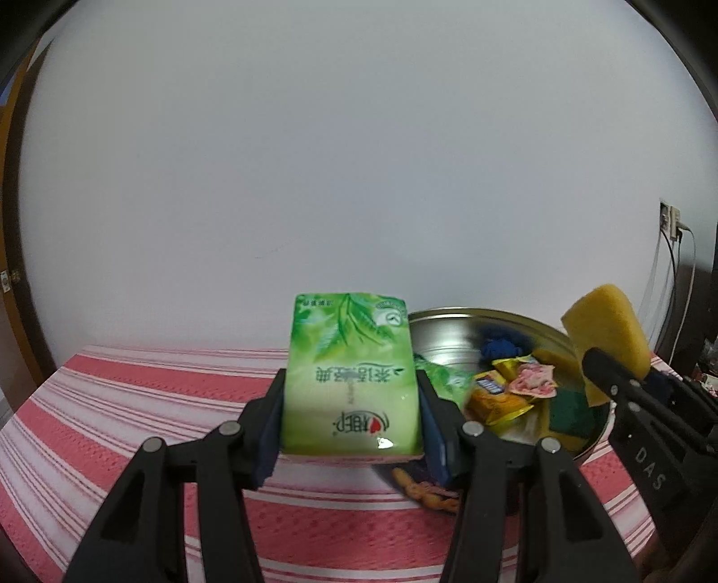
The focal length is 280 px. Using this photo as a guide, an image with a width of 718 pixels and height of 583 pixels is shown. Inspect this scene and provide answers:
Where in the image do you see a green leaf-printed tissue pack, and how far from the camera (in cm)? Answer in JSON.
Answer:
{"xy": [351, 374], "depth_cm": 10.2}

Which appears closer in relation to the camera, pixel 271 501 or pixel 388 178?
pixel 271 501

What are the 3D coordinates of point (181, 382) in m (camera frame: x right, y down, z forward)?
(-0.223, 0.100, 0.307)

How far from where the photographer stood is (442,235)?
343 millimetres

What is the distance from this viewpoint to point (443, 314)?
33.6cm

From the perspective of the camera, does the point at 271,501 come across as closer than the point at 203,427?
Yes

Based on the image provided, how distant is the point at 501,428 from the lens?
0.220 meters

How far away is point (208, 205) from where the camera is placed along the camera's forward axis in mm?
324

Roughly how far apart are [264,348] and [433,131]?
385 mm

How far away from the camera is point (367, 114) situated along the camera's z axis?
0.281 m

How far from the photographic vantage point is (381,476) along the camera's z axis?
7.40 inches

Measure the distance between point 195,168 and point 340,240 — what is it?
0.766ft

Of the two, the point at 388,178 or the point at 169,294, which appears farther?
the point at 169,294

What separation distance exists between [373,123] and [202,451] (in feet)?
1.177

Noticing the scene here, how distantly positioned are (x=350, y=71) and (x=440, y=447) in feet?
1.280

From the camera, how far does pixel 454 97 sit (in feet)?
0.866

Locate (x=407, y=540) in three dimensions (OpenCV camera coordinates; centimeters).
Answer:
(3.9, 15.9, 13.4)

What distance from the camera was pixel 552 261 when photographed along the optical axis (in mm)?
353
